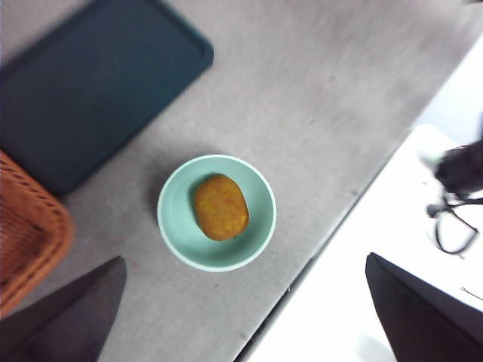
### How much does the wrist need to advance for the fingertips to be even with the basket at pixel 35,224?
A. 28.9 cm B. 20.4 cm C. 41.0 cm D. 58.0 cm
B

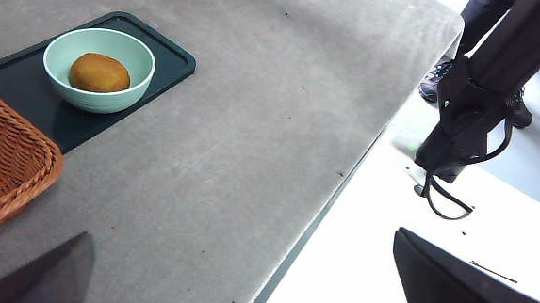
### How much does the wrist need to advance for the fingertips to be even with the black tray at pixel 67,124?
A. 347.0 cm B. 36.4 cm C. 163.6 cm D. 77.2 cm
B

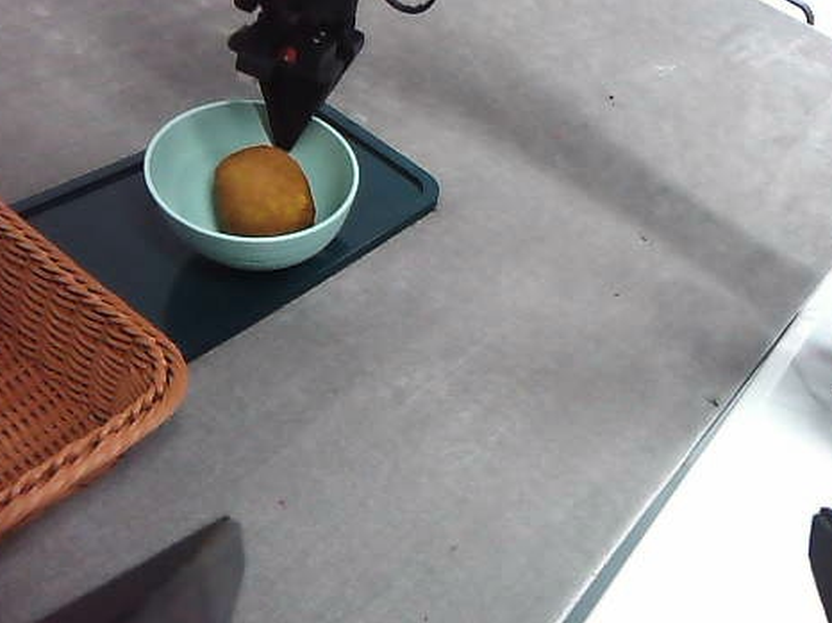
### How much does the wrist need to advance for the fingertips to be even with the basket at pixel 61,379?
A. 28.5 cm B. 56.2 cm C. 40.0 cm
A

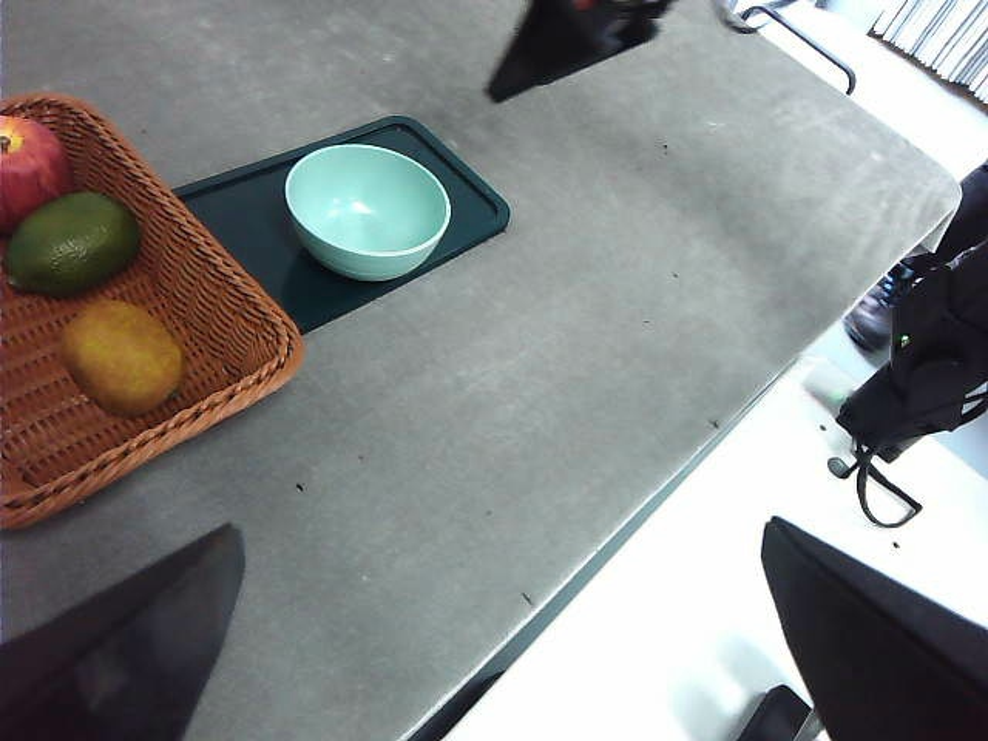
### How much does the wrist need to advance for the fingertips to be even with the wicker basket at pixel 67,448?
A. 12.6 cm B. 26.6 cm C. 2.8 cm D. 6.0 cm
B

